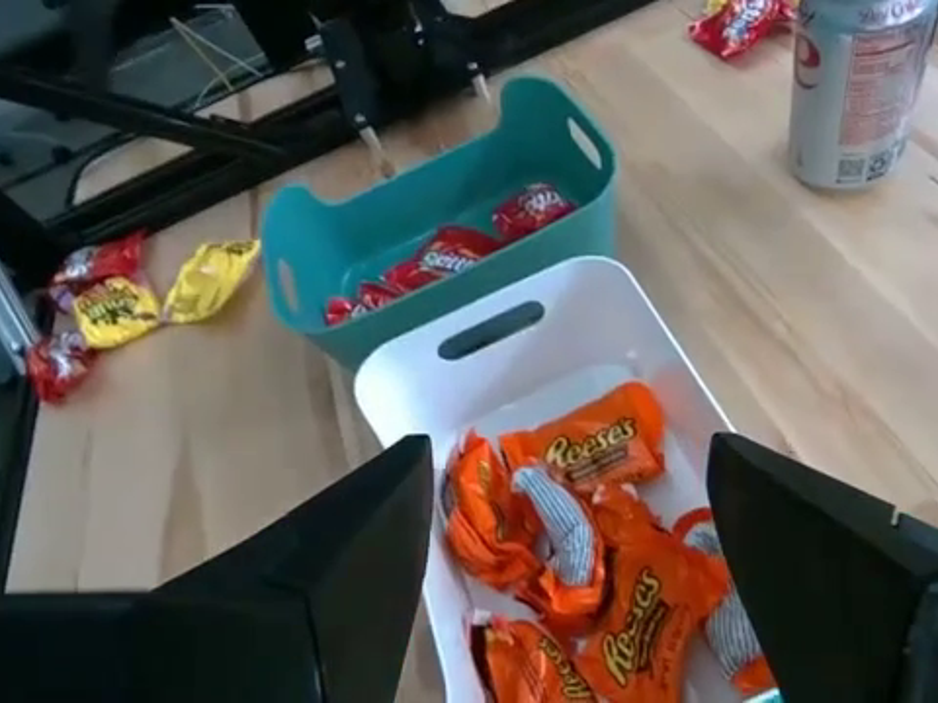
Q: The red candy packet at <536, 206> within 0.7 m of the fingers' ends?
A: Yes
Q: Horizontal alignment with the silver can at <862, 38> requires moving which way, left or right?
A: Right
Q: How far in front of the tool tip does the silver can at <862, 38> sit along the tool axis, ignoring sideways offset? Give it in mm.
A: 245 mm
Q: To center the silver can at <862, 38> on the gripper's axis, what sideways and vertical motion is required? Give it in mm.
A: Right by 155 mm and up by 92 mm
